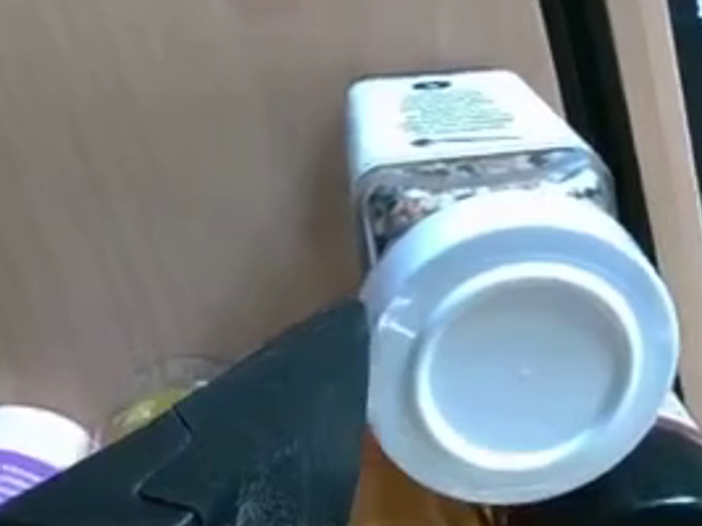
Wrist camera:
Q1. Of the two, point 216,401 and point 198,232, which one is farther back?
A1. point 198,232

Q2. Is point 240,430 less than 0.2 m from the camera?
A2. yep

Q3. Camera-to-point 219,353 range?
A3. 0.231 m

Q4. Depth check: is point 3,101 in front of point 453,508 from the camera's point of view?
A4. nope

Q5. Give me the depth of point 143,498.
A5. 0.064 m

Q6. Checking: how far is point 240,430 from point 198,232?
A6. 0.148 m

